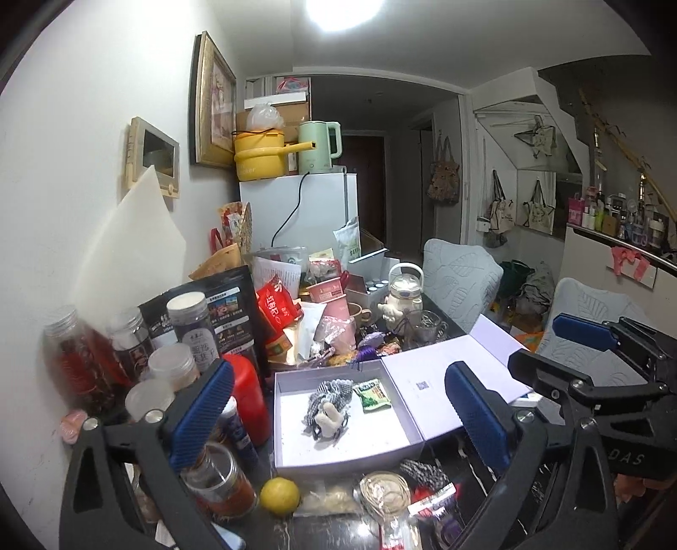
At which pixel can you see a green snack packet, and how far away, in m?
(371, 394), 0.483 m

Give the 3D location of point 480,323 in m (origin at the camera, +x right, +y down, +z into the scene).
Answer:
(0.327, 0.086, 0.524)

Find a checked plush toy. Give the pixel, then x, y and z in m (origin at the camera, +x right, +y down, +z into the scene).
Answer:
[328,402], at (-0.014, 0.194, 0.402)

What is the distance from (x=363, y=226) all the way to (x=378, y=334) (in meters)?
3.638

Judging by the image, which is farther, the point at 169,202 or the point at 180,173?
the point at 180,173

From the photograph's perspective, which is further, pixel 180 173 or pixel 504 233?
pixel 504 233

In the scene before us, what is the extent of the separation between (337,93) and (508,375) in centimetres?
239.9

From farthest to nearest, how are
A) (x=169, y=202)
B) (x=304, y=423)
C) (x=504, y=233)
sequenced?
1. (x=504, y=233)
2. (x=169, y=202)
3. (x=304, y=423)

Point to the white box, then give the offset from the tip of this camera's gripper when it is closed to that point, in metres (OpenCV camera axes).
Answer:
(292,440), offset (-0.077, 0.234, 0.260)

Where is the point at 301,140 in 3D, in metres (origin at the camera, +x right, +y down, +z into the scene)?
(-0.157, -0.639, 1.010)

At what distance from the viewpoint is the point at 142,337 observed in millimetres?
256

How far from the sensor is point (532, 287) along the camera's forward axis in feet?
5.576

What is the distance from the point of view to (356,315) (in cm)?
67.8

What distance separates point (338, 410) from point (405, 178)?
139.13 inches

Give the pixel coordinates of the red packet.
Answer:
(277, 307)

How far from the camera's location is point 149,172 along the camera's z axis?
383 millimetres

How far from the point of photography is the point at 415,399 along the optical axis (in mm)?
400

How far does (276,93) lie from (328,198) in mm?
636

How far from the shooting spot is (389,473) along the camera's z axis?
31.3cm

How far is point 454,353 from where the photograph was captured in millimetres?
493

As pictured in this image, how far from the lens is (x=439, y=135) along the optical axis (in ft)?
6.879
